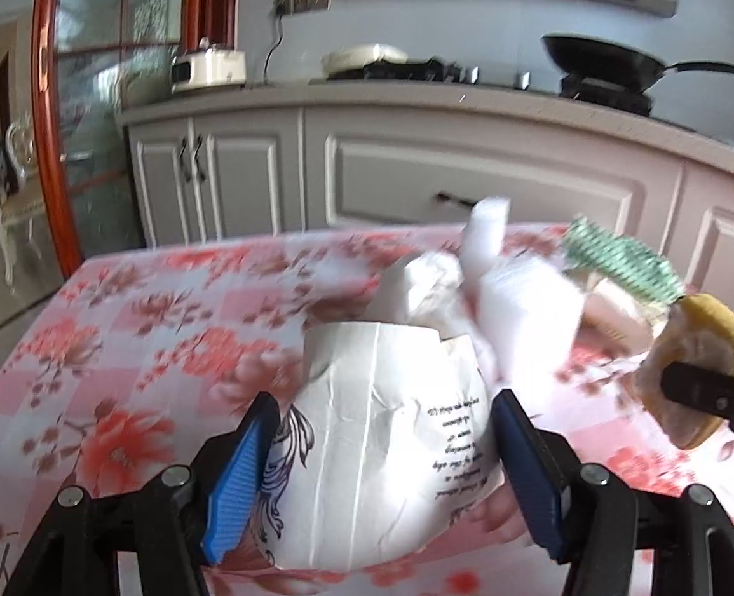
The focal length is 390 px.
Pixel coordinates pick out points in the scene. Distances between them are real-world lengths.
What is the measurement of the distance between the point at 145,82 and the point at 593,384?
5.671ft

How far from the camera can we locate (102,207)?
1.25 m

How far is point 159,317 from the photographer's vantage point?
0.33 metres

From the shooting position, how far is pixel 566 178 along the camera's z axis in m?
0.58

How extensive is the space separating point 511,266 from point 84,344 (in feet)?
1.21

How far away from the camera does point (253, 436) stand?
0.316ft

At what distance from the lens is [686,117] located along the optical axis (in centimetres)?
76.9

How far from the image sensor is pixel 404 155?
2.305 ft

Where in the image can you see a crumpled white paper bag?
(382,442)

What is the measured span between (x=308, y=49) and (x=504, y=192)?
1.06 meters

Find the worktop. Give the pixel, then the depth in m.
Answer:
(134, 328), 0.314 m

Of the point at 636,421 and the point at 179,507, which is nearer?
the point at 179,507

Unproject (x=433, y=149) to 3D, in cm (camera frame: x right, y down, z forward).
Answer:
(11.8, -27.2, 67.2)

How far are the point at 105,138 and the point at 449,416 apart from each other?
1.62m

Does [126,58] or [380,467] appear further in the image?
[126,58]

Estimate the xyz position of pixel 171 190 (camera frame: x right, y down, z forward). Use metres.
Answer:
(-0.605, -0.330, 1.070)

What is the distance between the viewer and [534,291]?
0.782 feet

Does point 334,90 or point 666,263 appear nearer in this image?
point 666,263

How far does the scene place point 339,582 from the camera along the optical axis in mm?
143
